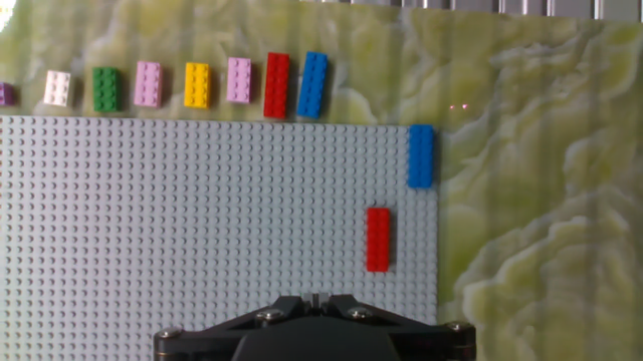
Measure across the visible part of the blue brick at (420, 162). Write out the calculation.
Real size ≈ 4.8 cm
Opposite edges: (420, 124), (420, 188)
Apparent size = 188 - 124 = 64 px
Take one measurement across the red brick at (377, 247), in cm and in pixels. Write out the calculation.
Real size ≈ 4.8 cm
Opposite edges: (377, 271), (378, 207)
Apparent size = sqrt((378 - 377)^2 + (271 - 207)^2) = 64 px
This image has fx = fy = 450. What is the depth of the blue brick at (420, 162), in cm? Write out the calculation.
Depth = focal length * real size / apparent size = 450 * 4.8 / 64 = 33.8 cm
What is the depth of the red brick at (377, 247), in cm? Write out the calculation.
Depth = focal length * real size / apparent size = 450 * 4.8 / 64 = 33.8 cm
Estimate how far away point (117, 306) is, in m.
0.336
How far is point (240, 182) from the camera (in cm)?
34.3
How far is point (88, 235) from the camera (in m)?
0.338
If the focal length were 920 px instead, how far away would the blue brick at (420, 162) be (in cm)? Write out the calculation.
Depth = focal length * real size / apparent size = 920 * 4.8 / 64 = 69.0 cm
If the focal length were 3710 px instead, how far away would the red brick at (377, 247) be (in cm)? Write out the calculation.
Depth = focal length * real size / apparent size = 3710 * 4.8 / 64 = 278.2 cm
